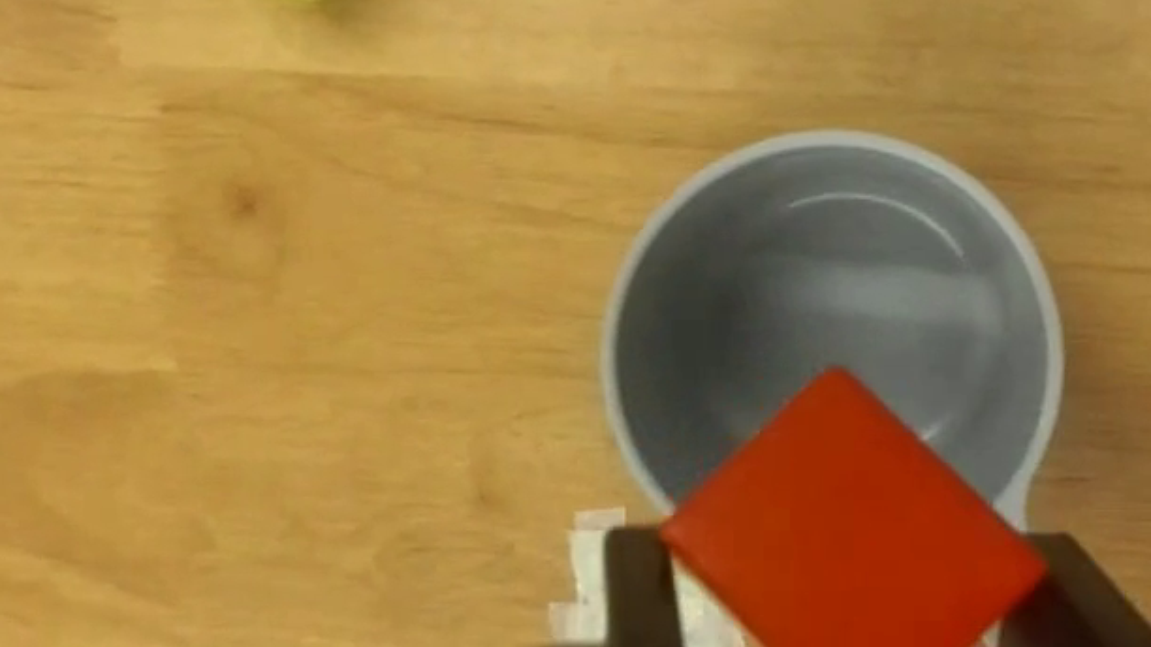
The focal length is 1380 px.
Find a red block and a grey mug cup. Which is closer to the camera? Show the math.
Red block: at (837, 536), depth ≈ 15.5 cm
Grey mug cup: at (830, 254), depth ≈ 30.4 cm
Depths: 15.5 < 30.4
Closer to the camera: red block
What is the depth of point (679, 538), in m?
0.157
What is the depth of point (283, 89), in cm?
33.5
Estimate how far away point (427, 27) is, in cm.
32.4
